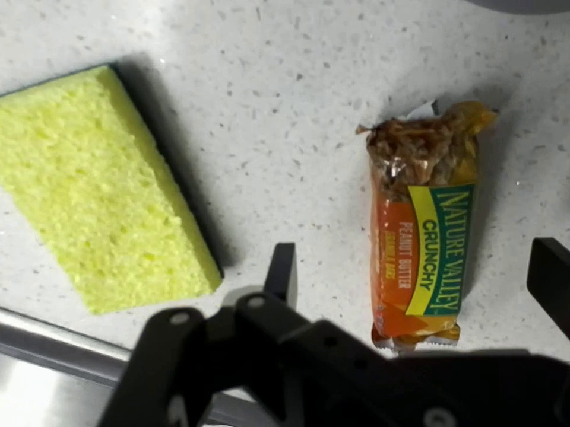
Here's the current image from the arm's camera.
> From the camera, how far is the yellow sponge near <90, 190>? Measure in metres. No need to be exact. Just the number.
0.18
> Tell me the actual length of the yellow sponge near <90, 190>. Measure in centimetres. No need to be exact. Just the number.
11
